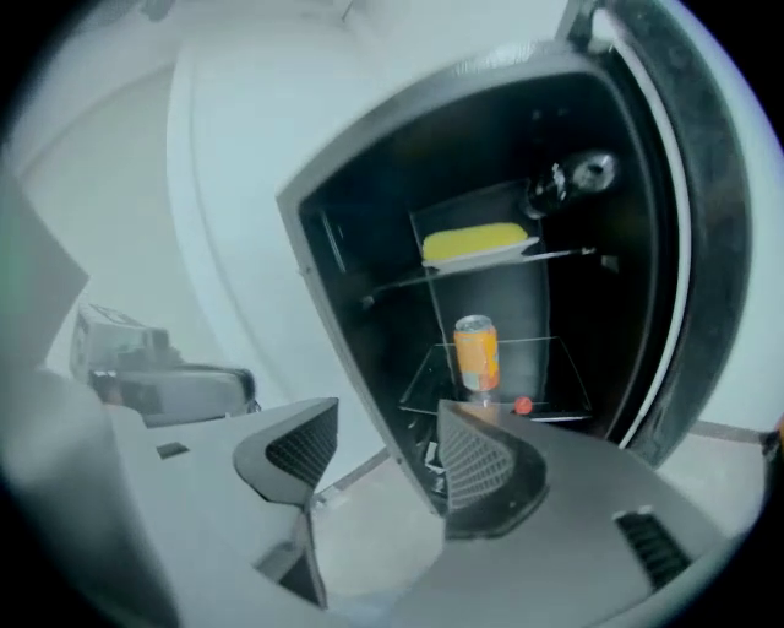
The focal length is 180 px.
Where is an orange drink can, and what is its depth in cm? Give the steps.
Location: (477, 355)
Opposite edges: (456, 356), (498, 352)
Apparent size = √((498 − 456)² + (356 − 352)²) = 42 px
True size ≈ 6.5 cm
Depth = focal length × true size / apparent size = 180 × 6.5 / 42 = 27.9 cm
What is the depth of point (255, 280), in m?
0.499
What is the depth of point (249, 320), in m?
0.497
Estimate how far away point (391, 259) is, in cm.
34.5
